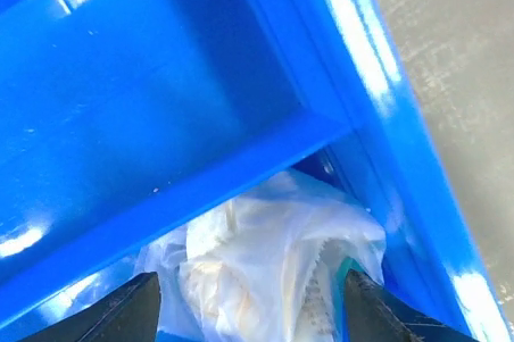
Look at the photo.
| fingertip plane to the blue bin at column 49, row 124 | 6 cm. |
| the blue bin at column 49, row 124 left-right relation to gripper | Left. |
